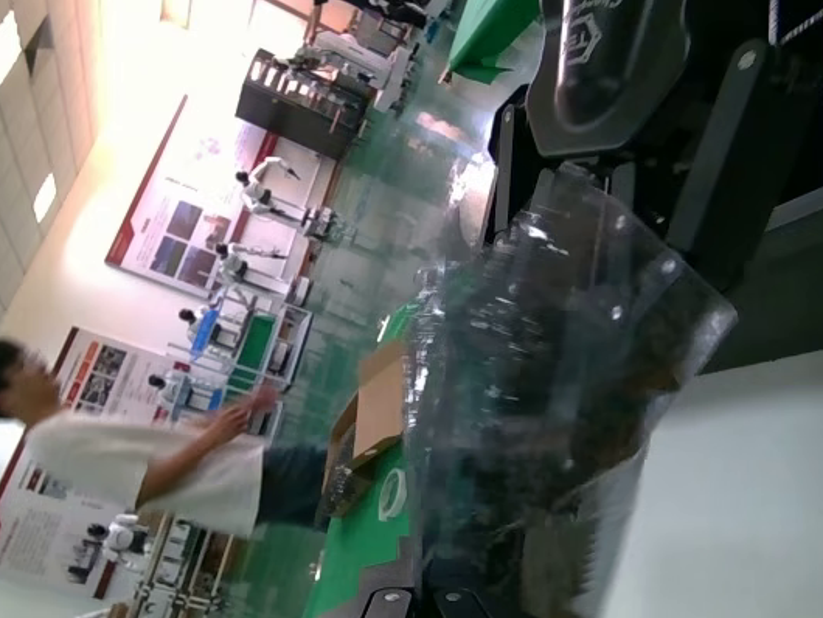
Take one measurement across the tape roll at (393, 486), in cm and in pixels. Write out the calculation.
True span ≈ 8.8 cm
Edges: (392, 469), (392, 517)
Apparent span = 517 − 469 = 48 px
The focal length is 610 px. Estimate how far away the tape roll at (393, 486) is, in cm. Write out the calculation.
Depth = focal length × true span ÷ apparent span = 610 × 8.8 ÷ 48 = 111.8 cm
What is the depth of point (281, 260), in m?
7.927
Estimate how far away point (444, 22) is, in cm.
607.8
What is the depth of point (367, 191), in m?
6.754
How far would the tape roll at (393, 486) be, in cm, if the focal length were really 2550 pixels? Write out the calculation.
Depth = focal length × true span ÷ apparent span = 2550 × 8.8 ÷ 48 = 467.5 cm
